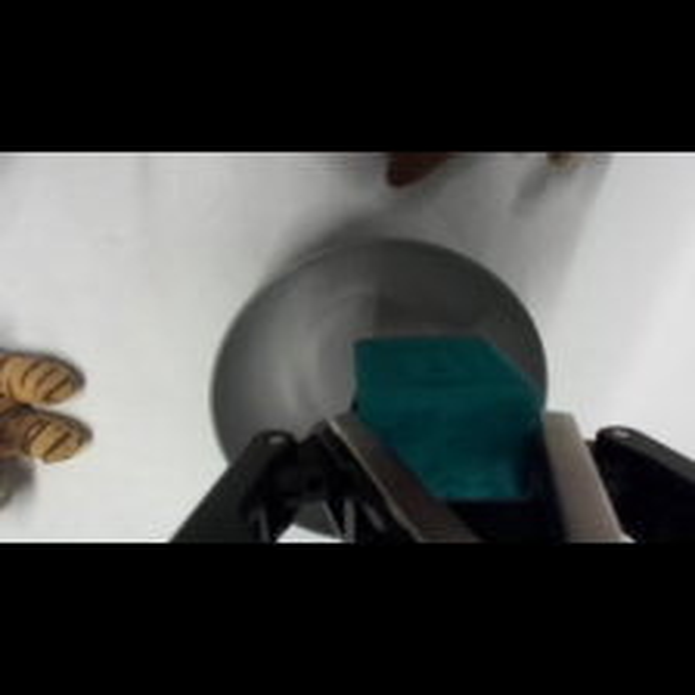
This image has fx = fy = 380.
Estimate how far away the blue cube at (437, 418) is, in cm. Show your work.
Real size ≈ 5.0 cm
Edges: (367, 422), (537, 414)
Apparent size = √((537 − 367)² + (422 − 414)²) = 170 px
Depth = focal length × real size / apparent size = 380 × 5.0 / 170 = 11.2 cm
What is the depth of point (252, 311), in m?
0.181
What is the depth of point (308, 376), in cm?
24.1
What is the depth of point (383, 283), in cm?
21.6
